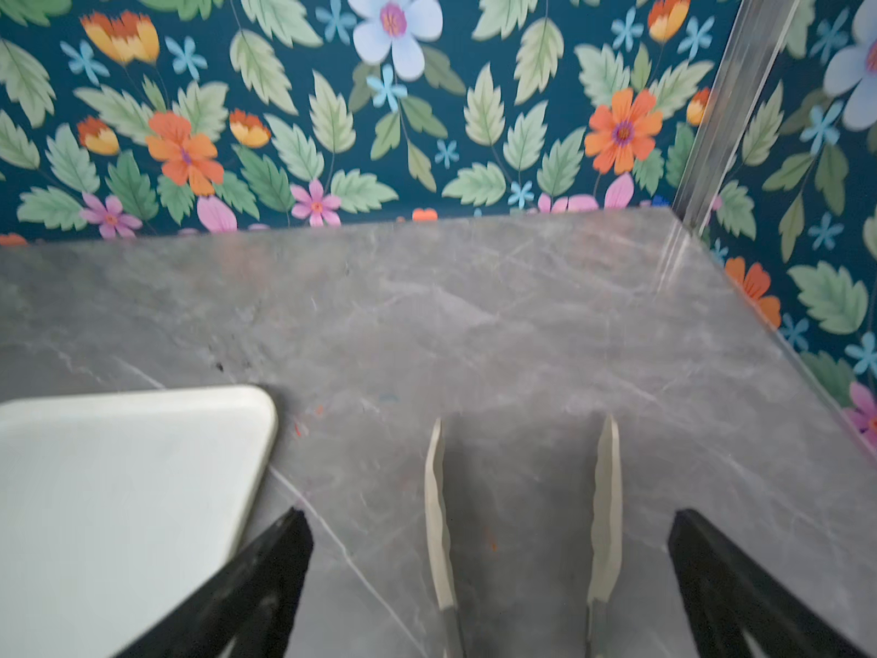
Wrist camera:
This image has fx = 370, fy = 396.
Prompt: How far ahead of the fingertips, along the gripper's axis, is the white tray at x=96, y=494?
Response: About 96 millimetres.

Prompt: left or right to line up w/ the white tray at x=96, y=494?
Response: Left.

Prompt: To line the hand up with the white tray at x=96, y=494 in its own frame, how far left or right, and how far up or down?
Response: Left by 236 millimetres; down by 103 millimetres.

